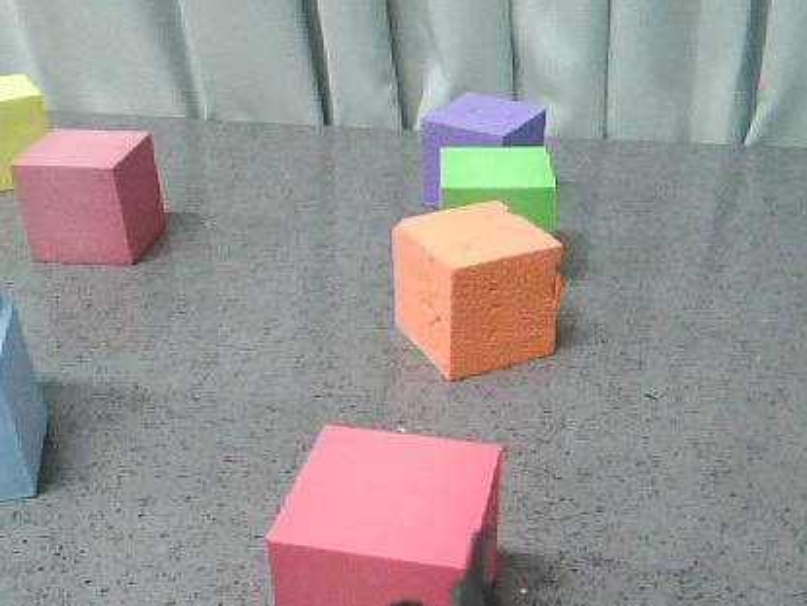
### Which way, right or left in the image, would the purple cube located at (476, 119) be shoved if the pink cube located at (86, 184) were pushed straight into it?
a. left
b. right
b

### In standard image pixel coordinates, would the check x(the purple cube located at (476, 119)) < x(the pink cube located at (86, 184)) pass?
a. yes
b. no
b

